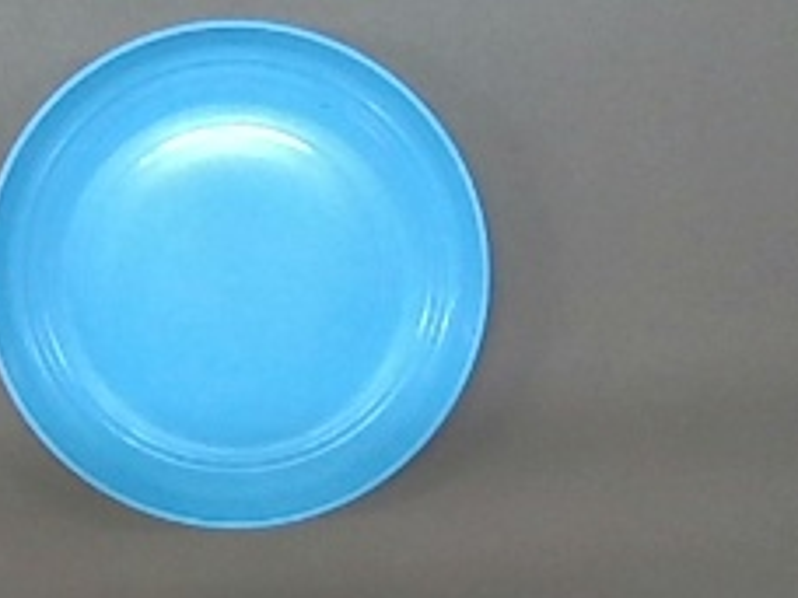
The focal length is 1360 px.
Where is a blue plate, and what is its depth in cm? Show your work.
Pixel: (232, 239)
Edge pixels: (234, 22), (234, 526)
Apparent span = 526 - 22 = 504 px
Actual span: about 19.7 cm
Distance = focal length * actual span / apparent span = 1360 * 19.7 / 504 = 53.2 cm
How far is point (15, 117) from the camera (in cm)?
54.1
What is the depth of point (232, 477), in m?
0.55
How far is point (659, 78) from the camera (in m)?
0.53
